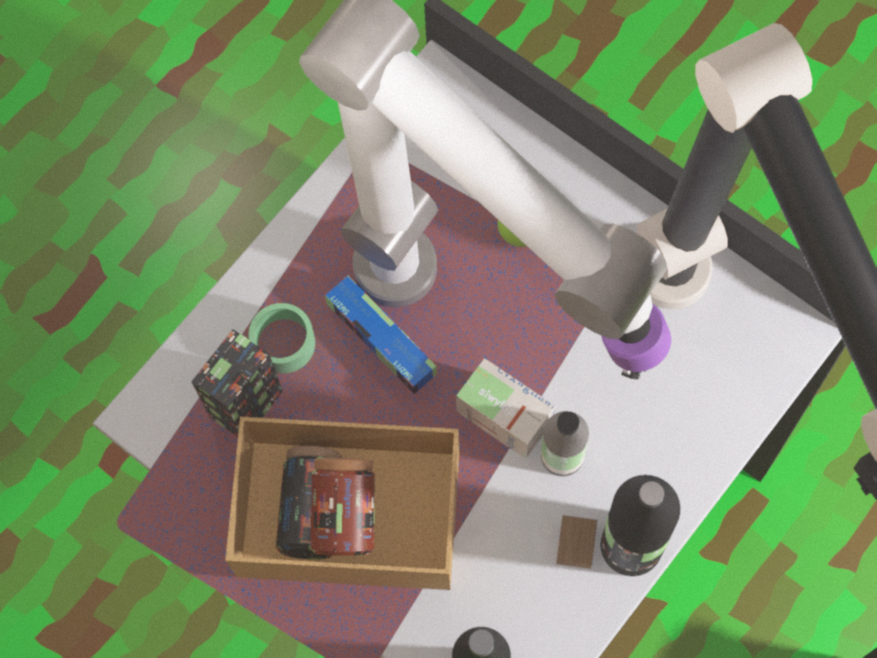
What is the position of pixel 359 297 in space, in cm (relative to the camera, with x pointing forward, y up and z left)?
(258.6, 4.6, 11.5)

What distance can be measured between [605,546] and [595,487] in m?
0.117

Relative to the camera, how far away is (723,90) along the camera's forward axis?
1.921m

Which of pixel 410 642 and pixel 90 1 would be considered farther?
pixel 90 1

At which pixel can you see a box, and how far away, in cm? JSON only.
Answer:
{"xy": [504, 408], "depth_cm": 248.6}

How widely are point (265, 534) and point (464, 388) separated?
34.8cm

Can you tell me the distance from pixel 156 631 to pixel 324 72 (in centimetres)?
168.5

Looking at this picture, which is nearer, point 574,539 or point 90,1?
point 574,539

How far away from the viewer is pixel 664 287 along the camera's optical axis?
258.7cm

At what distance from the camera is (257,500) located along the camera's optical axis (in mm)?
2530

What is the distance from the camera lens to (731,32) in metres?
3.753

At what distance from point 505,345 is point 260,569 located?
48.7cm

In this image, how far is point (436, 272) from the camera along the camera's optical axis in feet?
8.621

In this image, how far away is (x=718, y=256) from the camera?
263.9 centimetres

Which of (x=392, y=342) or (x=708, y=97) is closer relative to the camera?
(x=708, y=97)

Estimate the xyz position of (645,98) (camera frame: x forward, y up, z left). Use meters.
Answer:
(3.708, 0.480, -0.431)

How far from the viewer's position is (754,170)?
365.0cm

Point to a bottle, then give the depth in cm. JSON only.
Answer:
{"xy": [565, 443], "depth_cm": 240.4}

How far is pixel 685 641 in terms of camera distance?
10.971 feet
